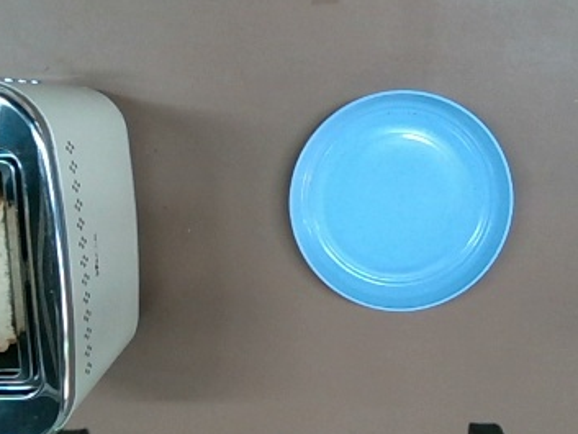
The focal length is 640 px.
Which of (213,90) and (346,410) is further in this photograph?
(346,410)

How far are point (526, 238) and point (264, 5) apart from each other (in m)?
0.320

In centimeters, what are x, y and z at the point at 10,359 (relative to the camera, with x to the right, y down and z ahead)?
(-18.7, 9.6, 43.9)

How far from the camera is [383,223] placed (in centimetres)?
57.9

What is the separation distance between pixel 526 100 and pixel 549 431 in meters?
0.325

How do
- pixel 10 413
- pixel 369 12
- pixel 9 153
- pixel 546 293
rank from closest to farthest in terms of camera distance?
1. pixel 9 153
2. pixel 10 413
3. pixel 369 12
4. pixel 546 293

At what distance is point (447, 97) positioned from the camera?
563 mm

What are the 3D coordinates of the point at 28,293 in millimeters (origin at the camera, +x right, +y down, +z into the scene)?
(-171, 50, 427)

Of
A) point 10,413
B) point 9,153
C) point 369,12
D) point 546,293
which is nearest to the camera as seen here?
point 9,153

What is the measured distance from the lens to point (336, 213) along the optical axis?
57.8 cm

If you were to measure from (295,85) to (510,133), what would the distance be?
200 millimetres

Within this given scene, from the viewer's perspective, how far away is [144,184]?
58.9 centimetres

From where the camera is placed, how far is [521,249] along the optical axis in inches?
23.02

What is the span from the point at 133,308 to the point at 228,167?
0.151 metres

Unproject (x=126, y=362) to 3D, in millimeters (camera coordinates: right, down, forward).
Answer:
(-155, 140, 621)

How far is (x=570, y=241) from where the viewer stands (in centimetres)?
58.1

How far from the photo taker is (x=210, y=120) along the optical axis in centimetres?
57.7

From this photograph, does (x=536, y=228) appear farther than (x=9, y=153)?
Yes

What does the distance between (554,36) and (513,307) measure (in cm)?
25.2

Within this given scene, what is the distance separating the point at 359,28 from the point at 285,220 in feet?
0.607

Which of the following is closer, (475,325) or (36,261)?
(36,261)

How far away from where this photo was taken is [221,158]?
22.92 inches

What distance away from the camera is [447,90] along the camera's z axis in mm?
562
